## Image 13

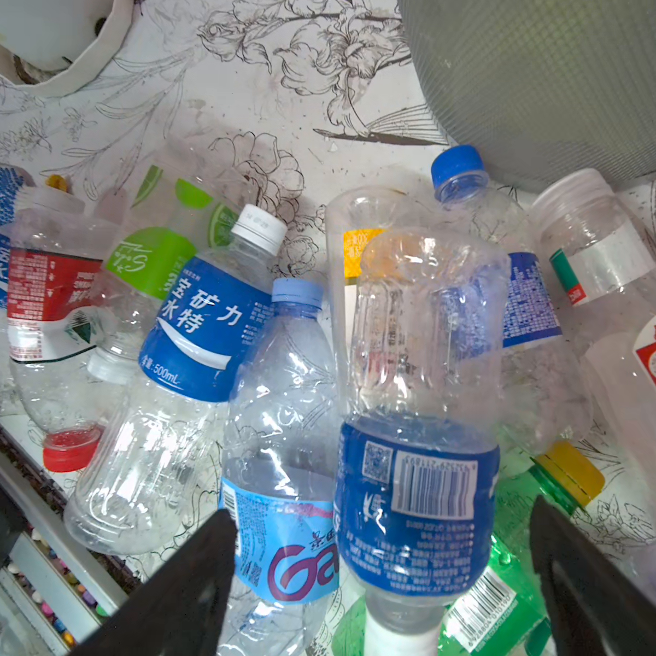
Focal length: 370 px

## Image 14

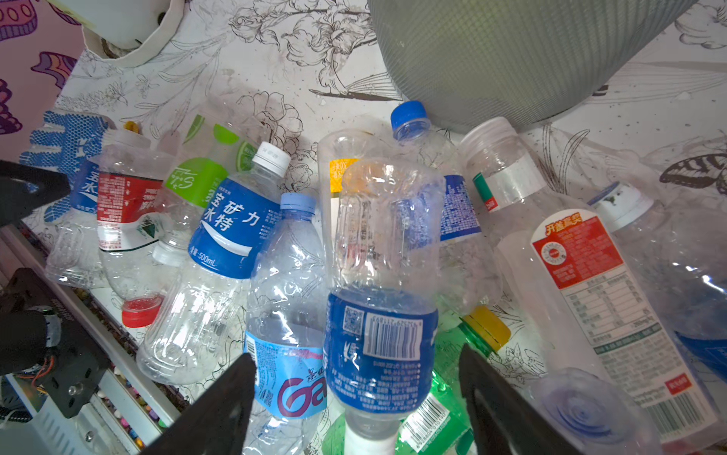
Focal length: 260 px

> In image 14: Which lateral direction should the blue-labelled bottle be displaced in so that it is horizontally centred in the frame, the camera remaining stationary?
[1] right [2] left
[1]
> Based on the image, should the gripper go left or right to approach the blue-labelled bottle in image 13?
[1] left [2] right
[1]
